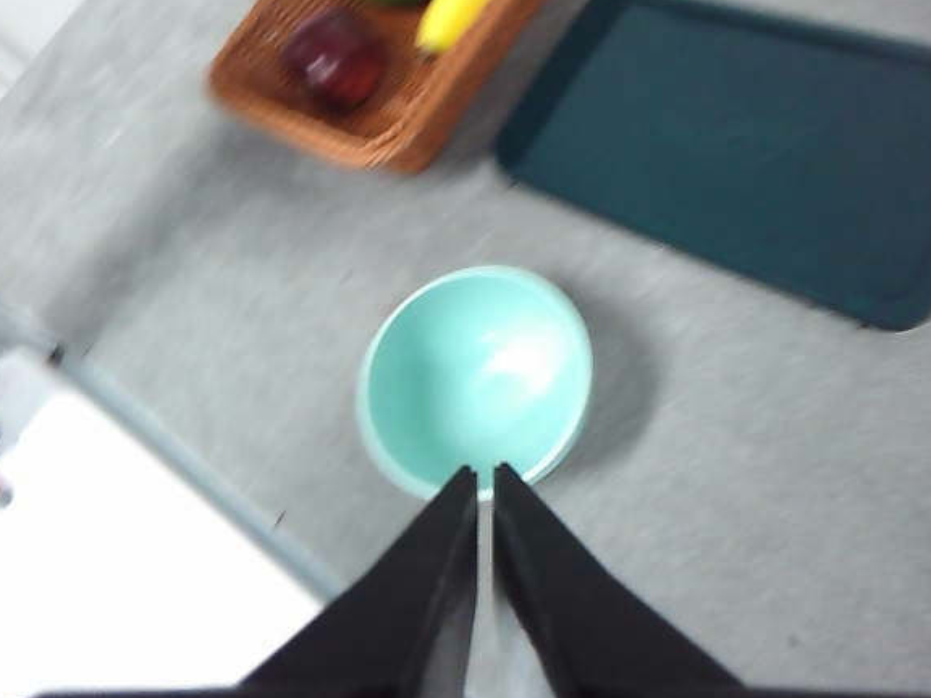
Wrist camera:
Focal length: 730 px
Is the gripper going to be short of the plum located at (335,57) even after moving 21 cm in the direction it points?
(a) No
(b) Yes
(b) Yes
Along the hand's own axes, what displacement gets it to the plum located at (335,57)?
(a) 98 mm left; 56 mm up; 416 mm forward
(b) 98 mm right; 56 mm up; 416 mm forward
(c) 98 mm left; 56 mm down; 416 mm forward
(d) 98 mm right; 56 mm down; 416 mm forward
(a) 98 mm left; 56 mm up; 416 mm forward
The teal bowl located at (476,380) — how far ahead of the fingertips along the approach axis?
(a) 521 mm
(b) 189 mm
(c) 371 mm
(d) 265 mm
(d) 265 mm
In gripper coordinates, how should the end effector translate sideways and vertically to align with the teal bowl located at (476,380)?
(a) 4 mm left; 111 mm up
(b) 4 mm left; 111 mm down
(b) 4 mm left; 111 mm down
